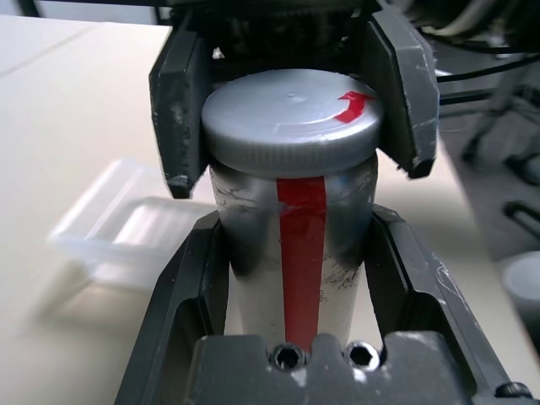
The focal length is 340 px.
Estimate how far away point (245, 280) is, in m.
0.110
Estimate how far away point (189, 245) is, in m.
0.098
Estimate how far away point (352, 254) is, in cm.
10.4
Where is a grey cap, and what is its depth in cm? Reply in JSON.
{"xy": [291, 122], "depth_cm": 8.3}
